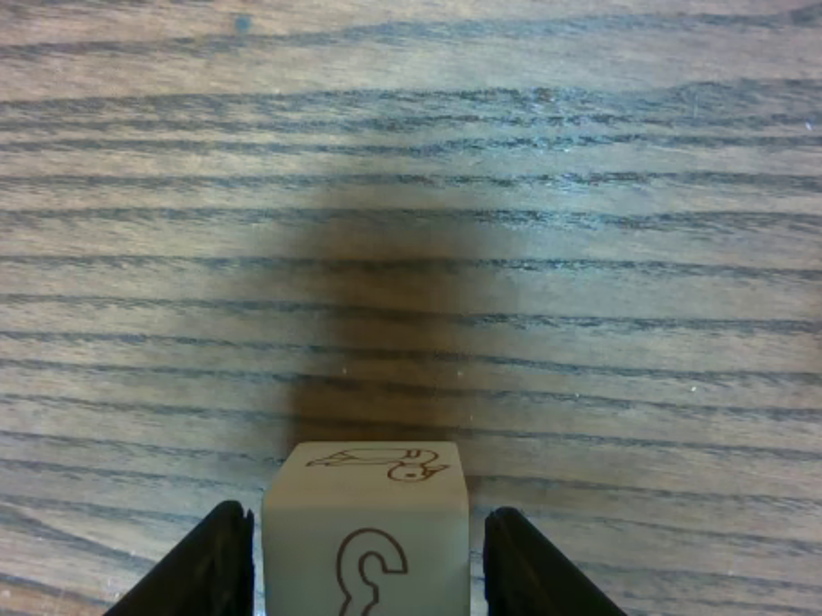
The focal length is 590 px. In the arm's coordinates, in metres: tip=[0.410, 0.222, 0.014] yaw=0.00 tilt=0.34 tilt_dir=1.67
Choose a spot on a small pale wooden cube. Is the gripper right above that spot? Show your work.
Small pale wooden cube: pixel (359, 523)
Going straight down, the gripper lands at: (381, 536)
Error right in the image ≈ -0.002 m
Error up in the image ≈ 0.009 m
Image right, in the arm's axes = (cos(yaw), sin(yaw)) = (cos(0.00), sin(0.00)) = (1.000, 0.000)
Image up, in the arm's axes = (-sin(yaw), cos(yaw)) = (0.000, 1.000)
Move = error right × image right + error up × image up = -0.002 × (1.000, 0.000) + 0.009 × (0.000, 1.000) = (-0.002, 0.009) m
Goal = tip + move = (0.410, 0.222) + (-0.002, 0.009) = (0.408, 0.231) m
Length of the move = √((-0.002)² + 0.009²) = 0.009 m
Lined up (within 0.02 m)? 0.009 < 0.02, so yes
